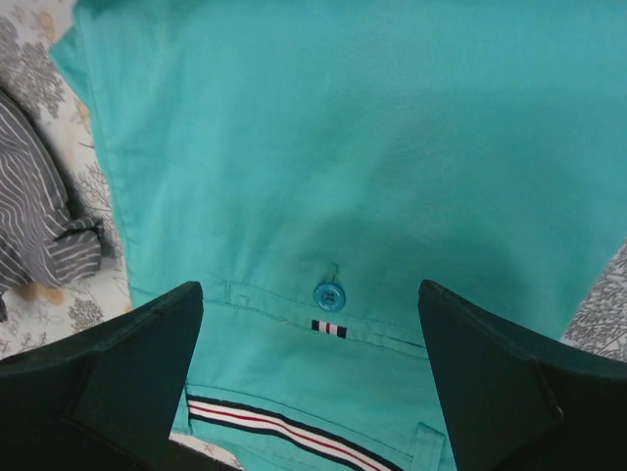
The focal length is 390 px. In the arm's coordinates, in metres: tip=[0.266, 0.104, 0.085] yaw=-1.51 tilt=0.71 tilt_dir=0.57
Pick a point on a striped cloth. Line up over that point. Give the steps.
Striped cloth: at (51, 249)
Where the gripper would land: (342, 260)
Error right in the picture ~ -0.216 m
Error up in the picture ~ -0.019 m (as if seen from straight overhead; perspective puts the point's pixel above the landing spot)
Picture right, in the arm's axes = (cos(yaw), sin(yaw)) = (cos(-1.51), sin(-1.51)) = (0.061, -0.998)
Picture up, in the arm's axes = (-sin(yaw), cos(yaw)) = (0.998, 0.061)
Move = error right * picture right + error up * picture up = -0.216 * (0.061, -0.998) + (-0.019) * (0.998, 0.061) = (-0.032, 0.214) m
Goal = tip + move = (0.266, 0.104) + (-0.032, 0.214) = (0.234, 0.318) m
Distance to move = sqrt((-0.032)**2 + 0.214**2) = 0.216 m
Lined up before the move (within 0.02 m)? 0.216 >= 0.02, so no
